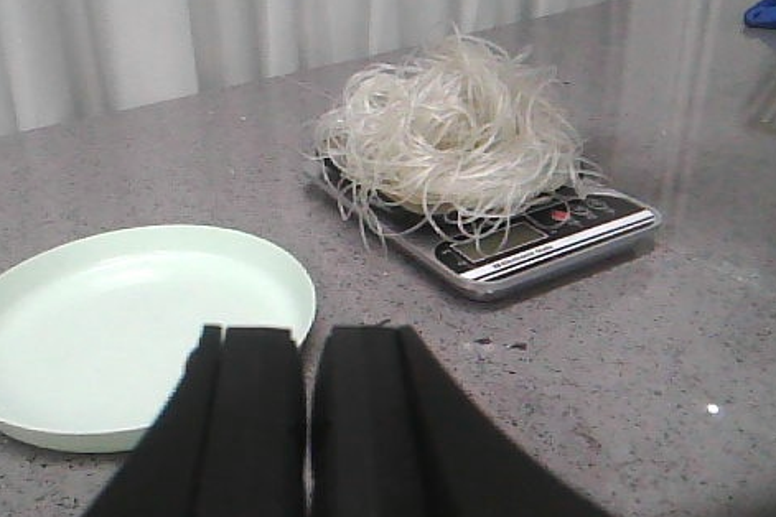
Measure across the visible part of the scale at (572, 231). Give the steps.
True span ≈ 14.1 cm
Edge pixels: (410, 255), (649, 233)
Span in pixels = sqrt((649 - 410)^2 + (255 - 233)^2) = 240 px
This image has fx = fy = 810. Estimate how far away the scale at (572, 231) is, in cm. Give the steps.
Distance from the camera = focal length * true span / span in pixels = 810 * 14.1 / 240 = 47.6 cm
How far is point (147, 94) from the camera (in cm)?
80.8
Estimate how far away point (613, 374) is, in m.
0.384
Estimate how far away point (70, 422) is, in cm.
36.9
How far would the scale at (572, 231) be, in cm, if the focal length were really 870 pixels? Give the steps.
Distance from the camera = focal length * true span / span in pixels = 870 * 14.1 / 240 = 51.1 cm
